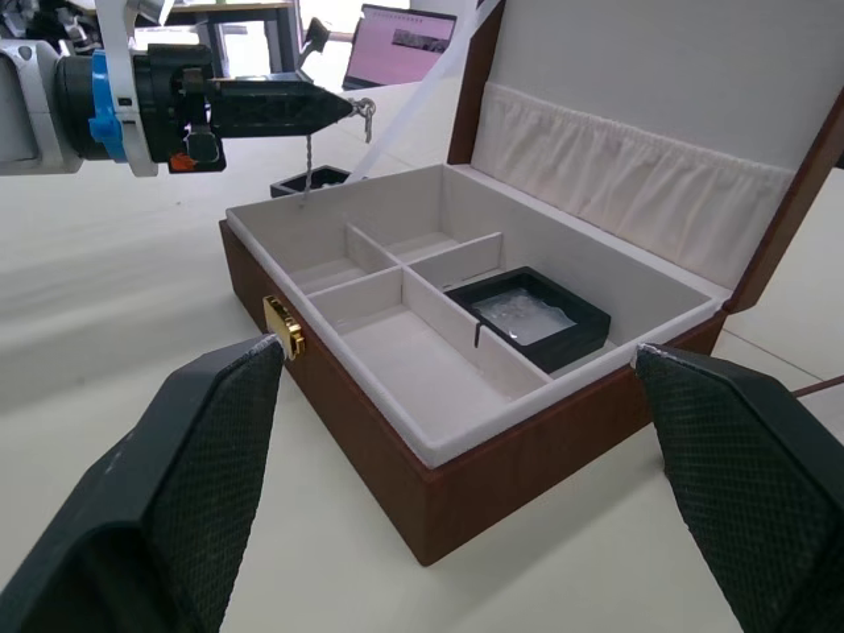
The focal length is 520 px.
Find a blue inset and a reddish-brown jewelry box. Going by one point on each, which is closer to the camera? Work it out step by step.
Blue inset: pixel (107, 131), depth ~ 24.9 cm
Reddish-brown jewelry box: pixel (482, 478), depth ~ 17.7 cm
Compare the depths: 17.7 < 24.9
Closer to the camera: reddish-brown jewelry box
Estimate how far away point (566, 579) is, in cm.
18.4
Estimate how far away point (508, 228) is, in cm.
33.4
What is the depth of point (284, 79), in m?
0.28
